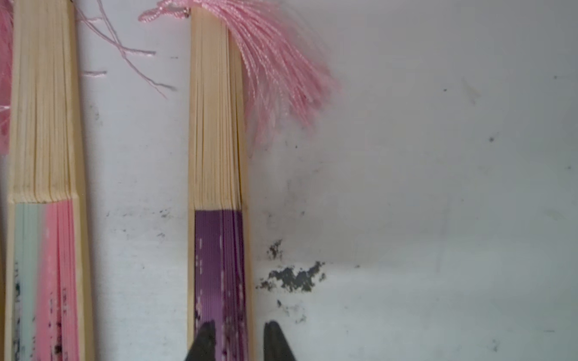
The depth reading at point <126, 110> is one hundred eighteen millimetres.
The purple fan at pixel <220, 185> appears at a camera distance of one hundred eighteen millimetres.
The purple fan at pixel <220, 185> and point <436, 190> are ninety-six millimetres apart.
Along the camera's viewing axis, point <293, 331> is one hundred thirty millimetres out.
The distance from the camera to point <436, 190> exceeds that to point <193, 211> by twenty-eight millimetres.
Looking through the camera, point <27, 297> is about one hundred two millimetres away.
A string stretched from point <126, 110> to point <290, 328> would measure one hundred fifteen millimetres.
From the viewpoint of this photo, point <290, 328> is one hundred thirty millimetres away.
